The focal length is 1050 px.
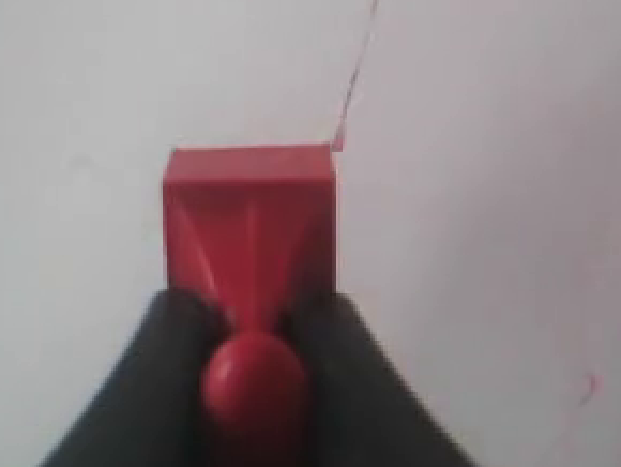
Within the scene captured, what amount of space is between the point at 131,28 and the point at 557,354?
3.82 inches

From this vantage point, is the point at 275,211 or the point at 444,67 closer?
the point at 275,211

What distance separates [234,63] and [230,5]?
11 millimetres

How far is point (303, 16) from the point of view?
0.622 ft

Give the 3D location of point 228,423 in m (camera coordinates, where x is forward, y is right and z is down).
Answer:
(0.102, -0.008, 0.018)

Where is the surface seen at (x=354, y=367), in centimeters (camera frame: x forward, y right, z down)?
(10.1, 0.4, 1.2)

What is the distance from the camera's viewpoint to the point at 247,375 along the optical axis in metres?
0.101

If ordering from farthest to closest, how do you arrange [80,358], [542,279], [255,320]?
[80,358] → [542,279] → [255,320]

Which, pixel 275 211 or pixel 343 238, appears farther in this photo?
pixel 343 238

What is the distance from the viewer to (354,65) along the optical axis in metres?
0.188

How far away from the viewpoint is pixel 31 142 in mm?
207

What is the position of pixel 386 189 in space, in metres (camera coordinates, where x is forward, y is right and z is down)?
(0.188, 0.013, -0.008)

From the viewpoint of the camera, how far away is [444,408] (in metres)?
0.187

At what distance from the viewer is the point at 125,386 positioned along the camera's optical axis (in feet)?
0.338

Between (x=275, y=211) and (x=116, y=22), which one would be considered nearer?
(x=275, y=211)

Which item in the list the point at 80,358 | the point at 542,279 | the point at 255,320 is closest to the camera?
the point at 255,320

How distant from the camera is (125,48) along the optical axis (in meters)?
0.199

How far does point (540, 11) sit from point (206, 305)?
91 millimetres

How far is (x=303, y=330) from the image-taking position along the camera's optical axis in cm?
11.2

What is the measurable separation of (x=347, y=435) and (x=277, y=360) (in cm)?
1.4

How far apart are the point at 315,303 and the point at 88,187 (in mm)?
99

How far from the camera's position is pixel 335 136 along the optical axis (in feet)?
0.624

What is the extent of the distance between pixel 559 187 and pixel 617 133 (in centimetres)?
1.3
